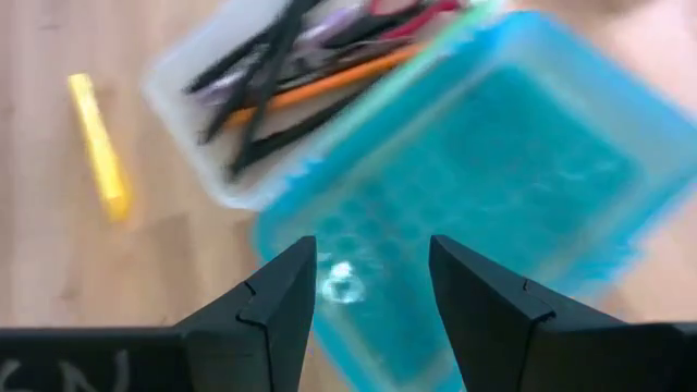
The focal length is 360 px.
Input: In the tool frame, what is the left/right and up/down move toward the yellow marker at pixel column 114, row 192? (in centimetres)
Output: Left 16.9 cm and down 2.6 cm.
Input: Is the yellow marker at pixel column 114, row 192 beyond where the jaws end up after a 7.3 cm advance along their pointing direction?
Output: Yep.
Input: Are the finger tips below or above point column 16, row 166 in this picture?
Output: Below.
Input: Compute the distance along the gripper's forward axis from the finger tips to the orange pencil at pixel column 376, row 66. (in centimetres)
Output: About 14.2 cm.
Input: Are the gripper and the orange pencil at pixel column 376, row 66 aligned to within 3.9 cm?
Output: Nope.
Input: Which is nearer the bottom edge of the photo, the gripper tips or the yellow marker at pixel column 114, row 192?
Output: The gripper tips.
